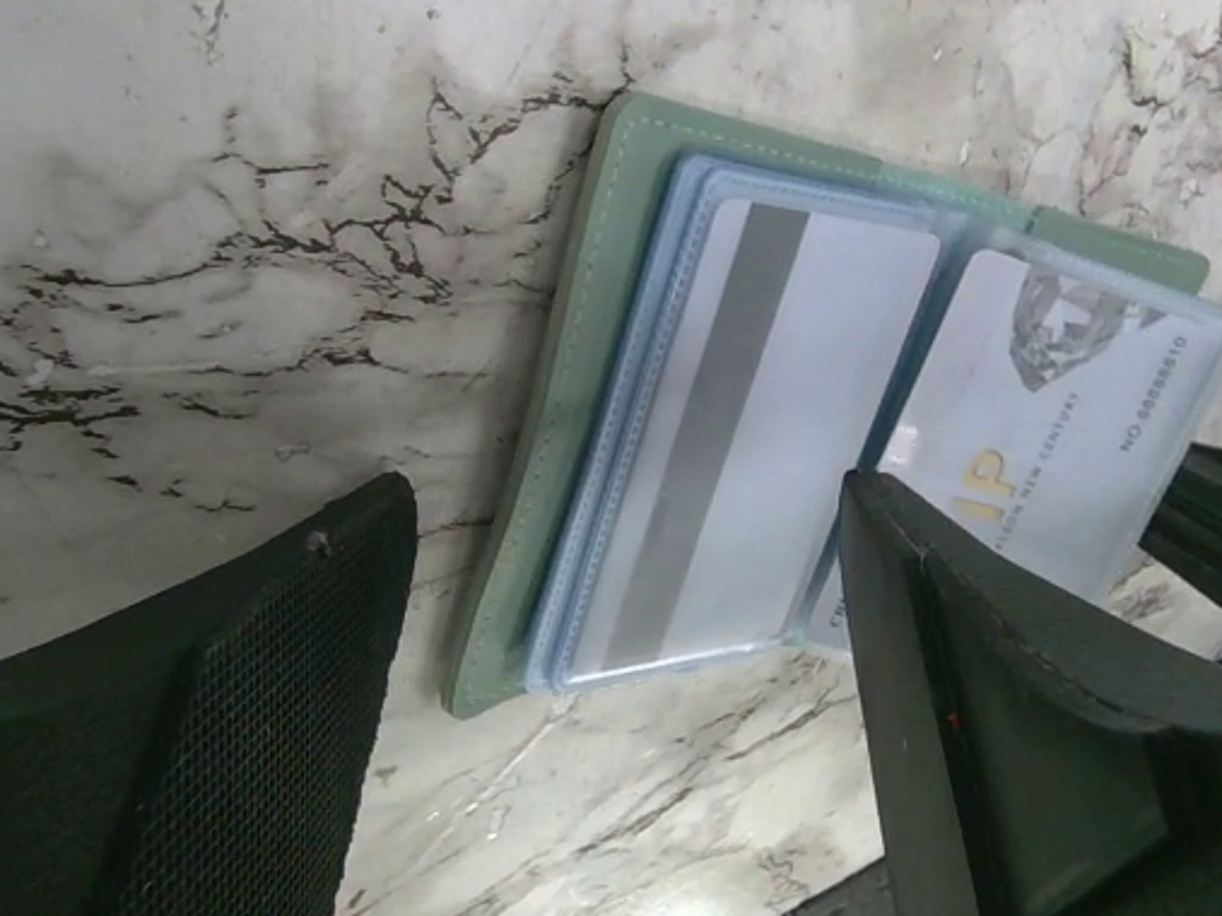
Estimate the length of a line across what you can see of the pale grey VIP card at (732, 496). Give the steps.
Actual span ≈ 8.7 cm
Edges: (672, 664), (833, 215)
Span in pixels = √((833 − 672)² + (664 − 215)²) = 477 px
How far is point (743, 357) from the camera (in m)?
0.170
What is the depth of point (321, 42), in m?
0.118
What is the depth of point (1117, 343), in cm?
19.8
